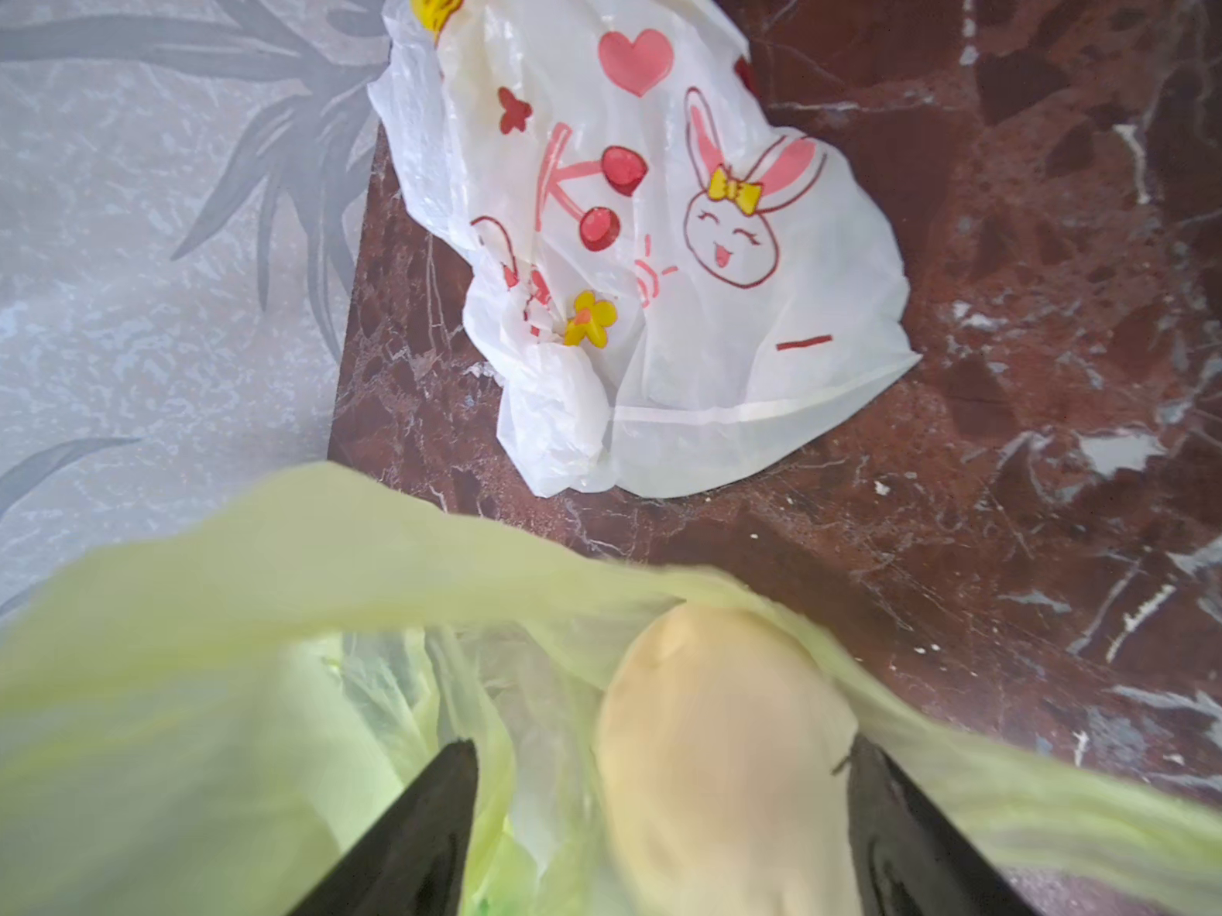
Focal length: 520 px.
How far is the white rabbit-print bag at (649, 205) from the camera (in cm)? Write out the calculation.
Actual size ≈ 16.4 cm
Edge pixels: (473, 275), (818, 139)
Apparent size = √((818 − 473)² + (275 − 139)²) = 371 px
Distance from the camera = focal length × actual size / apparent size = 520 × 16.4 / 371 = 23.0 cm
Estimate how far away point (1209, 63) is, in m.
0.164
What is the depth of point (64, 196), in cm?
38.0
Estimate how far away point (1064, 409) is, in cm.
18.9
